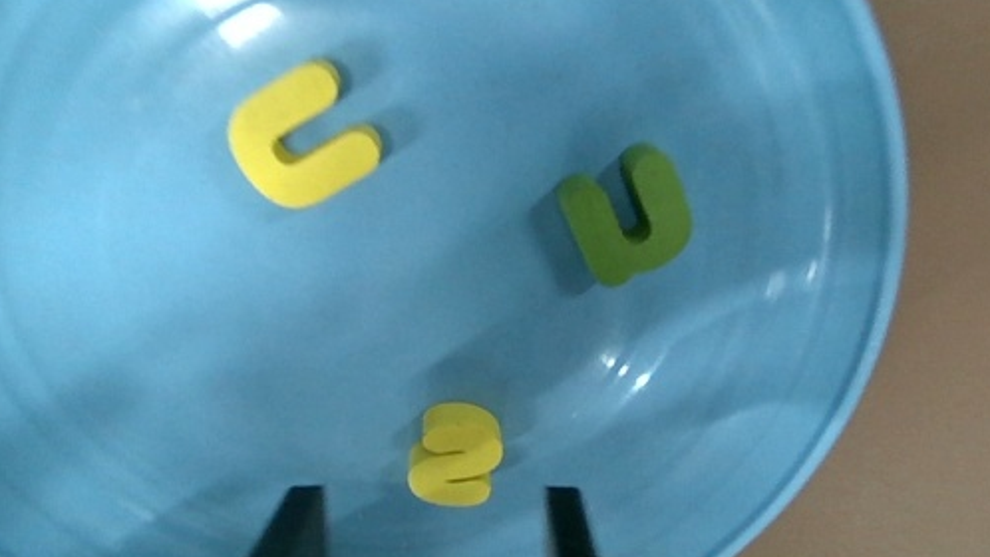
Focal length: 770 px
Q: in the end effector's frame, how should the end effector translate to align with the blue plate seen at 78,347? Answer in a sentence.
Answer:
You'd go 7.2 cm left and 4.0 cm up.
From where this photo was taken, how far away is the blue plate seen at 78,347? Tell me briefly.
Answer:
15.6 cm.
